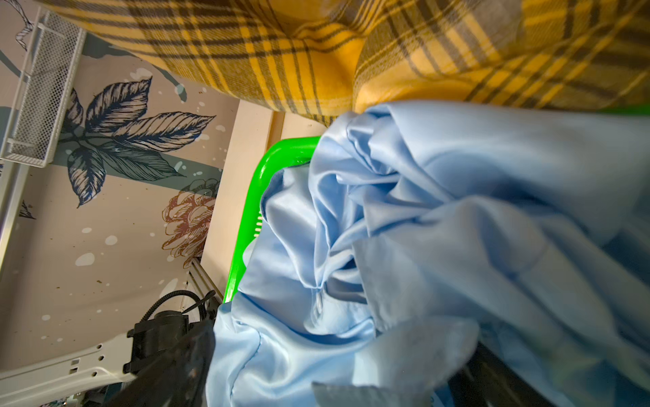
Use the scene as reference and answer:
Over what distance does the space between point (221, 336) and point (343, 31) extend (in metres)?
0.274

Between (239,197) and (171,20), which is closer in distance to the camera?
(171,20)

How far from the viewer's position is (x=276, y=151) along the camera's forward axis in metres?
0.272

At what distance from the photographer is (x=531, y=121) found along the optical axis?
0.084 meters

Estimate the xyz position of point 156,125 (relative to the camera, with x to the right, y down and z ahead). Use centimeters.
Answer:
(-44.9, -18.6, 60.2)

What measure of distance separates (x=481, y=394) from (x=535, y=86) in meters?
0.110

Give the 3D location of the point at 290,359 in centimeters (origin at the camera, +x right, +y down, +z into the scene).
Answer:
(-2.6, 10.9, 16.8)

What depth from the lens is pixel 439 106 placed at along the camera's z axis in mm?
97

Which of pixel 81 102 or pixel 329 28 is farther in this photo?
pixel 81 102

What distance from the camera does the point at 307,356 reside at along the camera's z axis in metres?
0.161

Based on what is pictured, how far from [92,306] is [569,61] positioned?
0.895 meters

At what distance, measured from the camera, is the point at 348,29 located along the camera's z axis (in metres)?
0.179

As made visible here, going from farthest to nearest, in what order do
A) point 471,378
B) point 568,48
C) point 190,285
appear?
point 190,285, point 568,48, point 471,378

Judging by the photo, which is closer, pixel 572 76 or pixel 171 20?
pixel 572 76

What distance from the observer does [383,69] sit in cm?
15.5

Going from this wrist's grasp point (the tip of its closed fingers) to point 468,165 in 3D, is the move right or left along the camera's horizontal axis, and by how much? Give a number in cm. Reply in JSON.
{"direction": "right", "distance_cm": 5.8}

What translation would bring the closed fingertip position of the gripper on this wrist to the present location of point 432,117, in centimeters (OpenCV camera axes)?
(4.4, -8.3, 0.1)

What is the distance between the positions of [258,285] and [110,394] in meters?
0.394

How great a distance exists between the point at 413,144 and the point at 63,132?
28.96 inches

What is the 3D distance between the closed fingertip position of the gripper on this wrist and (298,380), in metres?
0.101

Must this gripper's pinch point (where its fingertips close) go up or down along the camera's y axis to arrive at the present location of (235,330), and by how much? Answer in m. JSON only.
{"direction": "down", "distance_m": 0.061}

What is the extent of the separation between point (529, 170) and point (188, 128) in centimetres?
75.9

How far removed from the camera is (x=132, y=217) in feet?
1.964

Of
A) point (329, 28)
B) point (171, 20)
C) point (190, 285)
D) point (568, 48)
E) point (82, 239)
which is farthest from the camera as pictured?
point (190, 285)

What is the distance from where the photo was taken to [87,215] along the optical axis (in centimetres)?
54.2

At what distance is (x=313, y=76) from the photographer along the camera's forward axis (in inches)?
6.83

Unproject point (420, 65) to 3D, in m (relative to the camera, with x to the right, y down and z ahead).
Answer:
(0.060, -0.081, 0.146)
